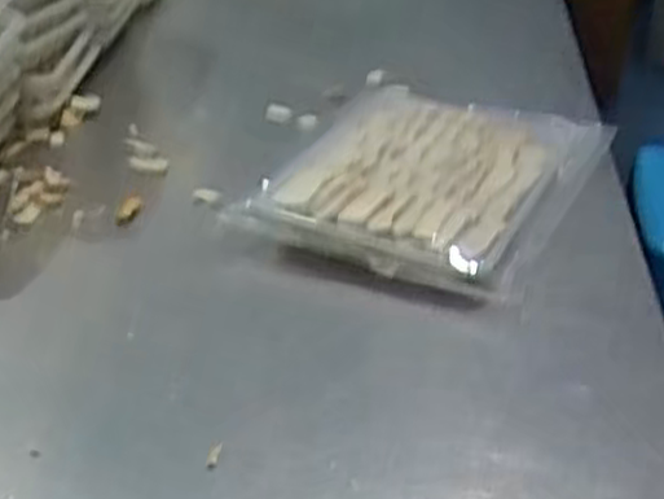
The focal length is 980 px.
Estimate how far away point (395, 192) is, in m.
0.690
